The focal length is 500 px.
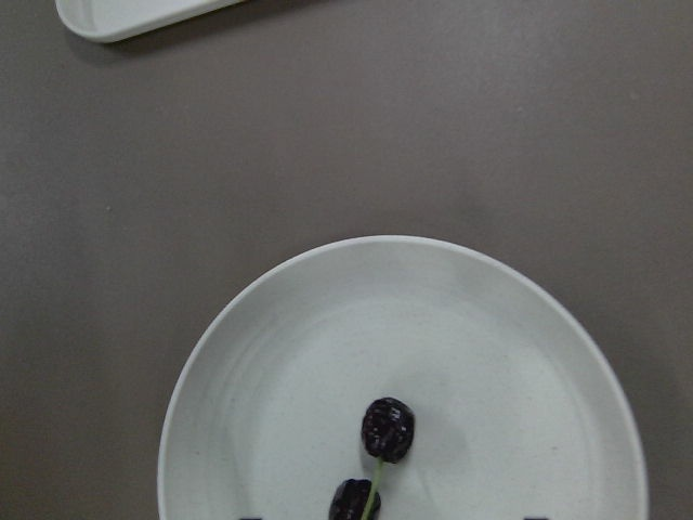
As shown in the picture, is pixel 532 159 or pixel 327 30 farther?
pixel 327 30

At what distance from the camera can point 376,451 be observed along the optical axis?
21.5 cm

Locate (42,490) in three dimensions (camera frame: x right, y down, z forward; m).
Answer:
(-0.156, 0.118, 0.254)

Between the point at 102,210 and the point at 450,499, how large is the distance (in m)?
0.23

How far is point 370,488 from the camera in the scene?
21.6 centimetres

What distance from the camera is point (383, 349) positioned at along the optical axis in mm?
233

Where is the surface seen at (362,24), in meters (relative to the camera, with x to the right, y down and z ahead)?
(0.008, -0.128, 0.273)

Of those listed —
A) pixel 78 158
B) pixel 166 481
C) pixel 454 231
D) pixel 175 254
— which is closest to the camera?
pixel 166 481

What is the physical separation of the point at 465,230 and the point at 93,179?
20.7cm

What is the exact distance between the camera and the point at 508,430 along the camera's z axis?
21.8 cm

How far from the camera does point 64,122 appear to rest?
11.58 inches

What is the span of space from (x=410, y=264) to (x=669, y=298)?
0.382 ft

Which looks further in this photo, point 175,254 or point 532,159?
point 175,254

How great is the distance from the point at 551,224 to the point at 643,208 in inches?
1.64

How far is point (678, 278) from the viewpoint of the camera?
0.734ft

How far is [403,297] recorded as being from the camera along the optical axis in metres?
0.23

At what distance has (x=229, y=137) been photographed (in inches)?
10.80

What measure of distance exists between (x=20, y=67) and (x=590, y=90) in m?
0.33

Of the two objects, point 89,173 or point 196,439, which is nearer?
point 196,439

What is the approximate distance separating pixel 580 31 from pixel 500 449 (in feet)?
0.68

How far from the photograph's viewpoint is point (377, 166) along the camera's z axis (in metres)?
0.26

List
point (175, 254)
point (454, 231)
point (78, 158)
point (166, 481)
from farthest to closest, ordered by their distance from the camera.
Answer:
point (78, 158), point (175, 254), point (454, 231), point (166, 481)

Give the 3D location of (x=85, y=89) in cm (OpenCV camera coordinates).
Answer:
(-15.6, -10.0, 29.6)
